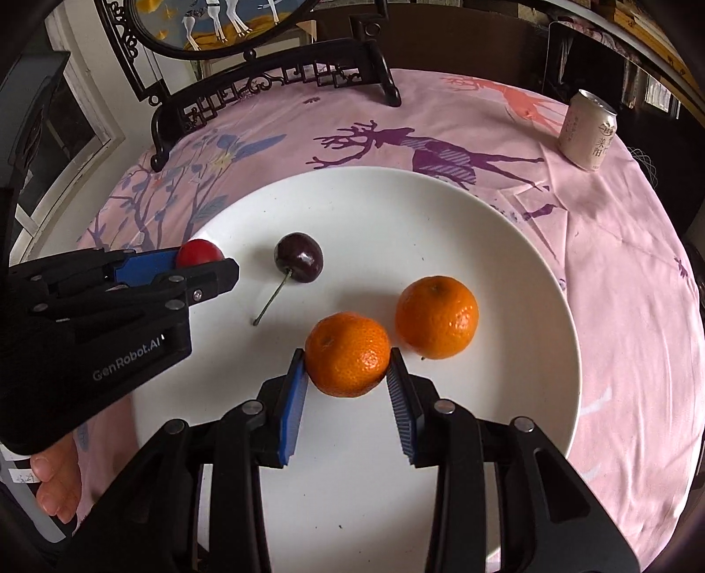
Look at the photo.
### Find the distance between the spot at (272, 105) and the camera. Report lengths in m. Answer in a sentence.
I'd say 0.345 meters.

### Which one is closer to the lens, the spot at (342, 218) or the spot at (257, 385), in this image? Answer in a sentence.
The nearer one is the spot at (257, 385).

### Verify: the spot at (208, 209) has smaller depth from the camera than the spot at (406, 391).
No.

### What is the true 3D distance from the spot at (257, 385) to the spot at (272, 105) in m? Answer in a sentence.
My estimate is 0.404 meters.

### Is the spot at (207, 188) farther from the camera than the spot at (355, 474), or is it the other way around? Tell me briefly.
The spot at (207, 188).

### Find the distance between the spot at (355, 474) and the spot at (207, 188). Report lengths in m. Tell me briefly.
Approximately 0.290 meters.

